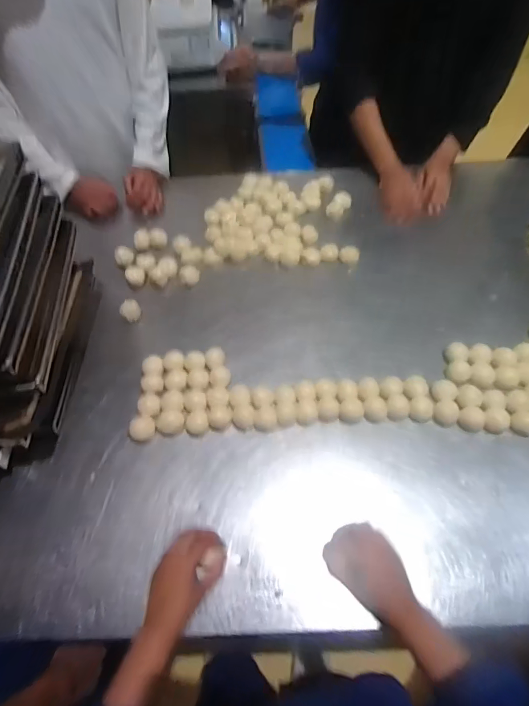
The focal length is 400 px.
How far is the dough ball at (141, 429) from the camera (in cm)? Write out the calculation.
Edges: (128, 429), (155, 429)
Physical size: about 4.8 cm
Size in the image = 155 - 128 = 27 px
Distance from the camera = focal length * physical size / size in the image = 400 * 4.8 / 27 = 71.1 cm
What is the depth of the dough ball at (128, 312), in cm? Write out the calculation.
Edges: (130, 299), (130, 323)
Physical size: about 5.1 cm
Size in the image = 323 - 299 = 24 px
Distance from the camera = focal length * physical size / size in the image = 400 * 5.1 / 24 = 85.0 cm
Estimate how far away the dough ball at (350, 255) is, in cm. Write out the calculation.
Edges: (338, 255), (359, 255)
Physical size: about 4.9 cm
Size in the image = 359 - 338 = 21 px
Distance from the camera = focal length * physical size / size in the image = 400 * 4.9 / 21 = 93.3 cm
